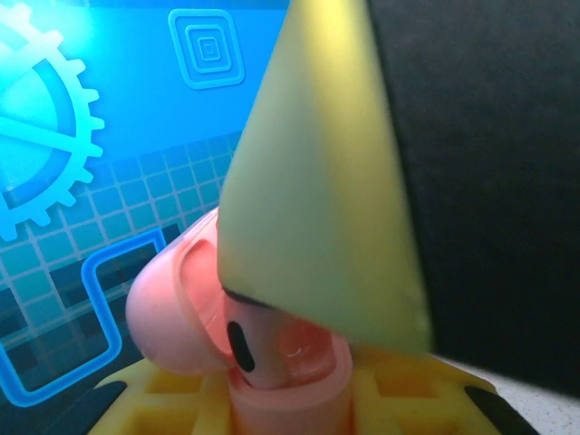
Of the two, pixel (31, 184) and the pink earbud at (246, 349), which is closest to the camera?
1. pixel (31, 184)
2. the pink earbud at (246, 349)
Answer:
2
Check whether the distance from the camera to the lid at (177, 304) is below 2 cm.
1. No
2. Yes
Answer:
1
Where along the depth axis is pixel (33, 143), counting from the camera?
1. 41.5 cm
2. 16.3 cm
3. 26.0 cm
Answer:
1
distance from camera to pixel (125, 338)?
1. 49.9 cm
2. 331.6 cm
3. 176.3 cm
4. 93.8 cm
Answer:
1
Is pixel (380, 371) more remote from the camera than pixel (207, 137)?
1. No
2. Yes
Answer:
1
